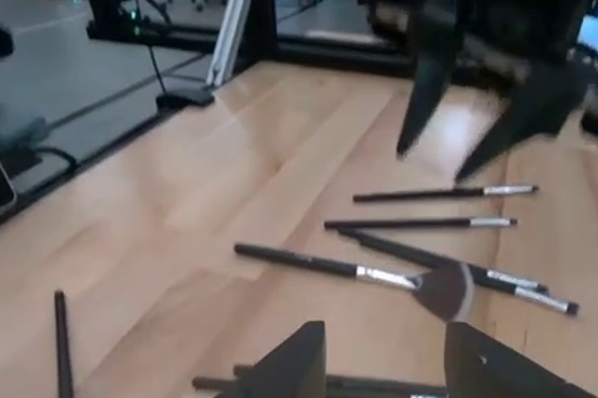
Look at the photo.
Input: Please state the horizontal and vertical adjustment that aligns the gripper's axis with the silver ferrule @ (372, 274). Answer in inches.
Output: 0.3 right, 2.2 down
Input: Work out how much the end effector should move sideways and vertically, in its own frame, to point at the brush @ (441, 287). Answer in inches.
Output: 1.9 right, 2.4 down
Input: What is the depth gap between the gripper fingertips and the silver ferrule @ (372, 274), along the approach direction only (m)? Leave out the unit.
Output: 0.180
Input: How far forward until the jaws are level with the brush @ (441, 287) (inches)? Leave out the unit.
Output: 6.7
